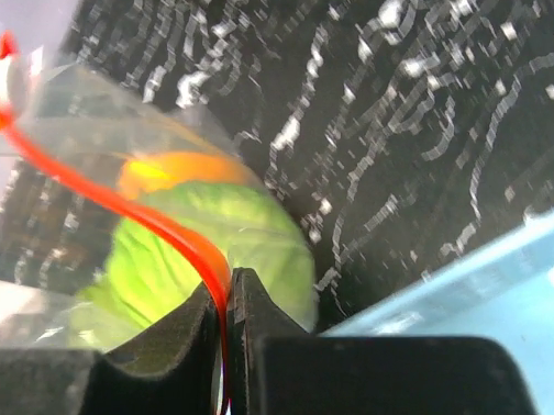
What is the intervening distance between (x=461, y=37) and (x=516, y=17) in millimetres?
31

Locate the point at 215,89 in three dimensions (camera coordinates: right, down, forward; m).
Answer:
(-0.055, -0.105, 0.387)

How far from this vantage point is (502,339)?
0.233 meters

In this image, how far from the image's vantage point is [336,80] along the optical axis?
32.5cm

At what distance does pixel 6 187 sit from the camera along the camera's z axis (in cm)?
56.2

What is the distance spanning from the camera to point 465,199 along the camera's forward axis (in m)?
0.262

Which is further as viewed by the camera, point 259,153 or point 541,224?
point 259,153

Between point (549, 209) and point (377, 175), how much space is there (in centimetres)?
9.9

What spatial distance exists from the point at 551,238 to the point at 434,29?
16.9cm

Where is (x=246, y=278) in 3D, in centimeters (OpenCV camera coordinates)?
(-0.9, 2.1, 12.8)

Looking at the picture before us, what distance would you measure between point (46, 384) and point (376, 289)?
262mm

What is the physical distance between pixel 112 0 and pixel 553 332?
0.535 meters

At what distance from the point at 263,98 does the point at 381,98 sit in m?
0.100

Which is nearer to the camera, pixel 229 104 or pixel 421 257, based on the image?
pixel 421 257

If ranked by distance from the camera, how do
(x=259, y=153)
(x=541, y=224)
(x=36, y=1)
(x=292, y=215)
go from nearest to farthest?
(x=541, y=224)
(x=292, y=215)
(x=259, y=153)
(x=36, y=1)

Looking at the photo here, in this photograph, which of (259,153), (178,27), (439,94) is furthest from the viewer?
(178,27)

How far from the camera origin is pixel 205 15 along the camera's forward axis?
1.364 ft

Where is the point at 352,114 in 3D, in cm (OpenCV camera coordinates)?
(5.3, -6.5, 31.3)

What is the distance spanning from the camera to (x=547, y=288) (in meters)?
0.228

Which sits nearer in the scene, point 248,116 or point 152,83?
point 248,116

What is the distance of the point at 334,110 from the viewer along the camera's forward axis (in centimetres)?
32.1

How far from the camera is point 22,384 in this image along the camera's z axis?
0.097 ft

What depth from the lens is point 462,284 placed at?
200 millimetres
